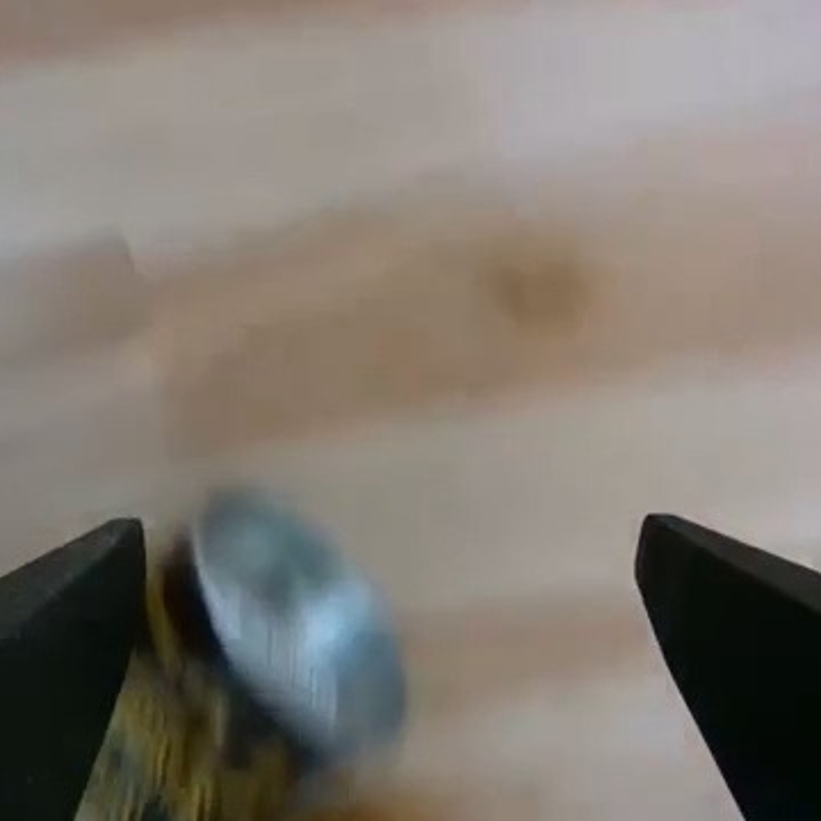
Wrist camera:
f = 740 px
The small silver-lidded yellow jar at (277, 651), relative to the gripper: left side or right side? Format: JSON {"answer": "left"}
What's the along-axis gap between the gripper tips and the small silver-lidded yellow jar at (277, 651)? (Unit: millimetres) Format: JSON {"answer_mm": 16}
